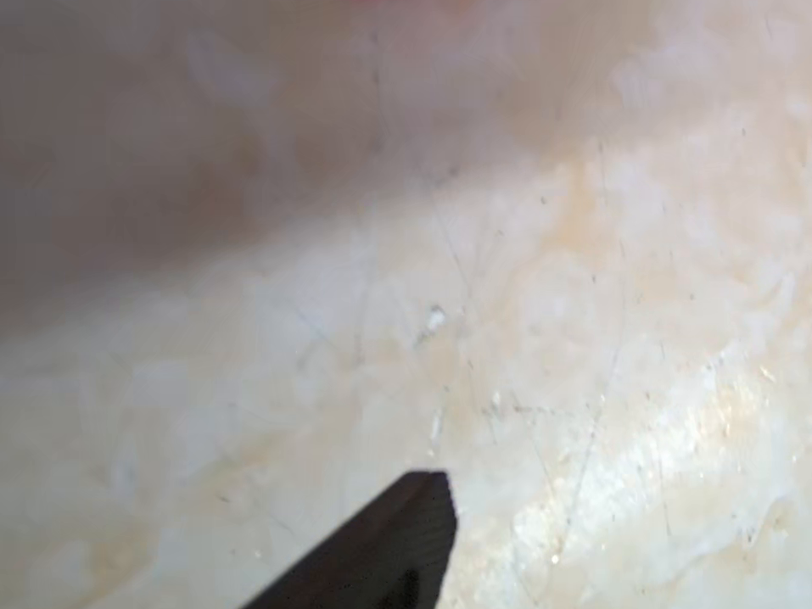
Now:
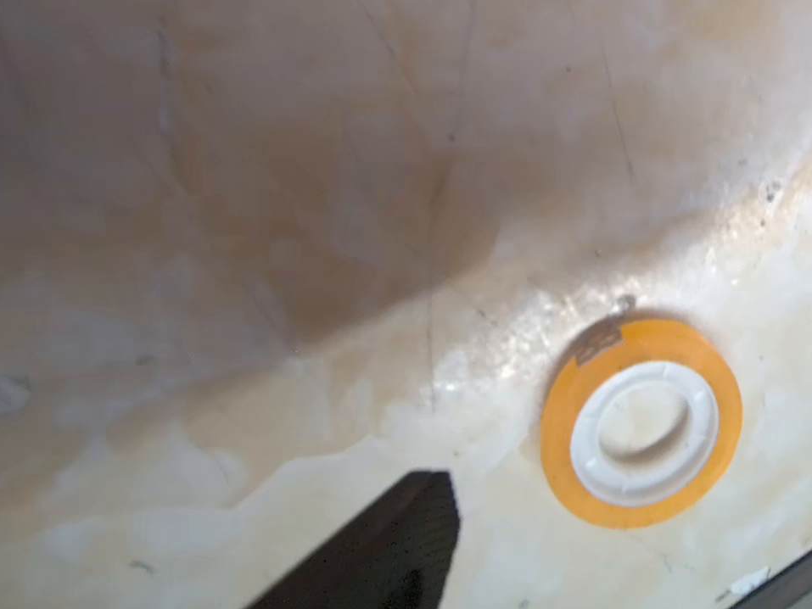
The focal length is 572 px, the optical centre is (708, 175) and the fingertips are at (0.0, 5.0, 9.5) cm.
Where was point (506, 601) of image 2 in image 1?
out of view
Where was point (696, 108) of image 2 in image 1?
[709, 484]
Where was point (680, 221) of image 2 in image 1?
[695, 563]
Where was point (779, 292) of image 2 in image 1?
[753, 608]
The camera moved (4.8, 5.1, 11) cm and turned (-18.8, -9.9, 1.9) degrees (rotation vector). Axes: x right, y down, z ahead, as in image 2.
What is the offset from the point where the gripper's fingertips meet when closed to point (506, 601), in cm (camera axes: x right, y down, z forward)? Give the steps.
In image 1: out of view, so can't triangulate
Depth ≈ 15.7 cm
Right of the camera ≈ -5.6 cm
Down from the camera ≈ 11.0 cm
From the fingertips = (right, down, depth) − fingertips = (-5.6, 11.0, 15.7) − (0.0, 5.0, 9.5) = (-5.6, 6.0, 6.2) cm
Would the fingertips close on that exact spot? no
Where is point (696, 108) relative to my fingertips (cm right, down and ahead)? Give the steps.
In image 1: (709, 484)
Lens distortion: small, but non-square pixels can throw off triangulation
Depth ≈ 14.1 cm
Right of the camera ≈ -0.3 cm
Down from the camera ≈ -1.5 cm
From the fingertips = (right, down, depth) − fingertips = (-0.3, -1.5, 14.1) − (0.0, 5.0, 9.5) = (-0.3, -6.5, 4.6) cm
Would the fingertips close on that exact spot? no
